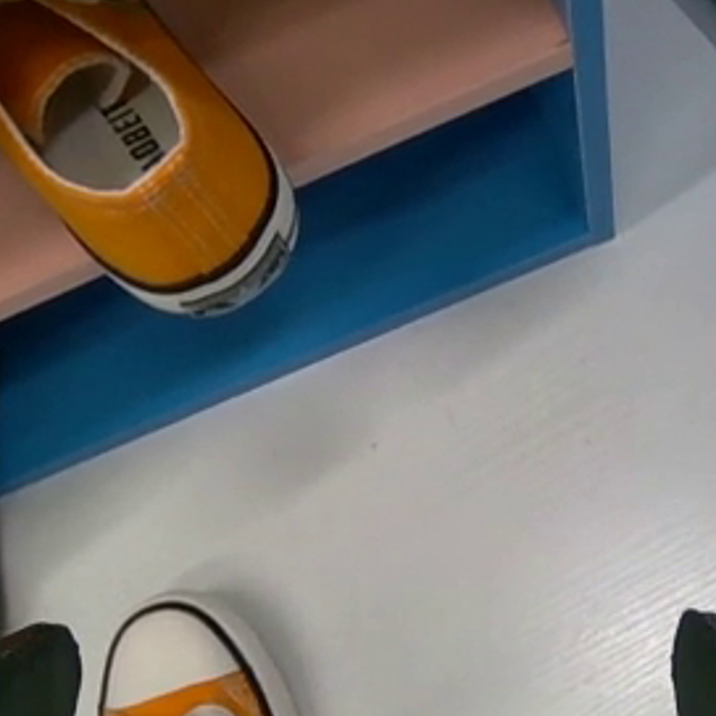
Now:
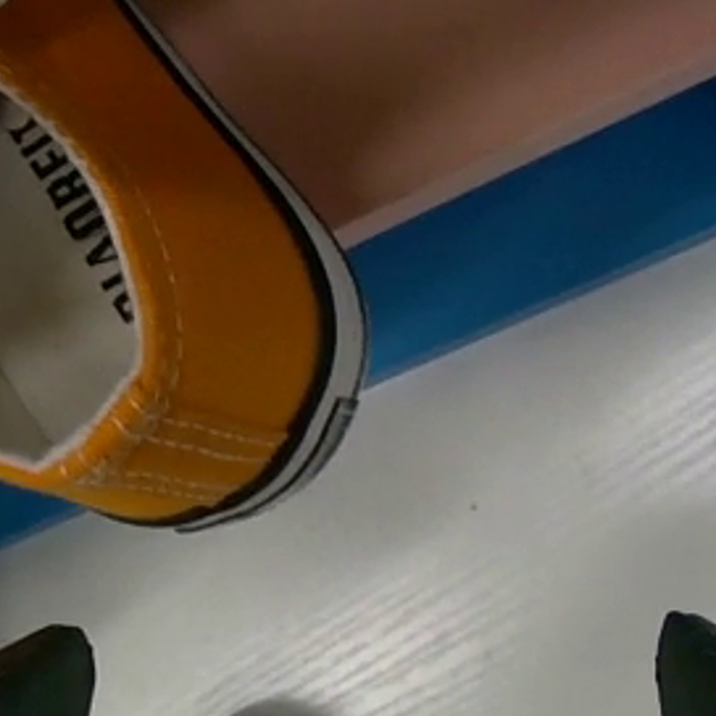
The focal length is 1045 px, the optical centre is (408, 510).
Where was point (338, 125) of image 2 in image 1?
[287, 117]
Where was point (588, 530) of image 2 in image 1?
[453, 458]
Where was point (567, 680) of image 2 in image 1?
[436, 562]
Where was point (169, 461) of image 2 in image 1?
[188, 211]
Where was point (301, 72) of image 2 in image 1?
[268, 92]
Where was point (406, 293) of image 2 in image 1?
[333, 302]
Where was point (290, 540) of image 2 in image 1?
[241, 474]
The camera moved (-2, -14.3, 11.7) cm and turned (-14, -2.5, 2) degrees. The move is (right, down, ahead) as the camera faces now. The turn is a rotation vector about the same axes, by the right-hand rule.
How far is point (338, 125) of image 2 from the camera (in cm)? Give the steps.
In image 1: (287, 117)
Lens distortion: small
Corrected for the turn = (287, 117) rotated by (14, 2.5, -2) degrees = (300, -204)
Disparity in y = -204 - 125 = -329 px
Pixels from centre = -204 - 510 = -714 px
Depth = (focal length × move down - pixels from centre × move ahead) / disparity = (1045 × (-14.3) - (-714) × 11.7) / (-329) = (-14943.5 - (-8353.8)) / (-329) = -6589.7 / (-329) = 20.0 cm
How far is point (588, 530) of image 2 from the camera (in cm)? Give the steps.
In image 1: (453, 458)
Lens distortion: small
Corrected for the turn = (453, 458) rotated by (14, 2.5, -2) degrees = (495, 191)
Disparity in y = 191 - 530 = -339 px
Pixels from centre = 191 - 510 = -319 px
Depth = (focal length × move down - pixels from centre × move ahead) / disparity = (1045 × (-14.3) - (-319) × 11.7) / (-339) = (-14943.5 - (-3732.3)) / (-339) = -11211.2 / (-339) = 33.1 cm
